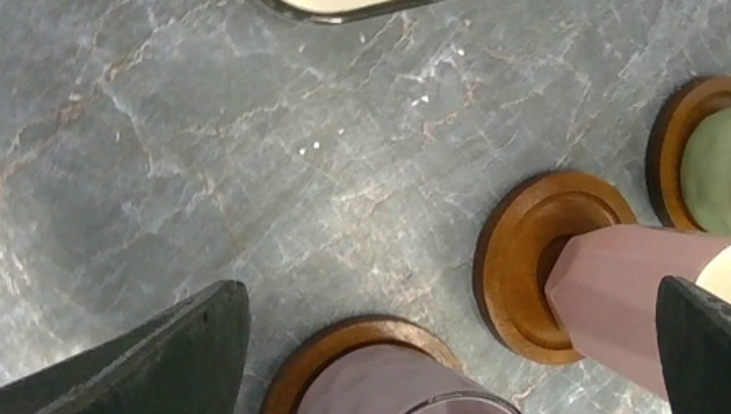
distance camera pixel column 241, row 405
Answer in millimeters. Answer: Estimated at 339 millimeters.
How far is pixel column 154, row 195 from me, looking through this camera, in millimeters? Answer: I'd estimate 317 millimeters.
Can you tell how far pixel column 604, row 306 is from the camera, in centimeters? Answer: It's 31.9 centimeters away.
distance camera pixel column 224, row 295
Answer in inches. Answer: Estimated at 5.4 inches.
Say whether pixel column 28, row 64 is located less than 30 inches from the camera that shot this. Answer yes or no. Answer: Yes.
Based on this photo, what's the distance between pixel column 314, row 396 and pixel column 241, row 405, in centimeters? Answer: It comes to 3.9 centimeters.
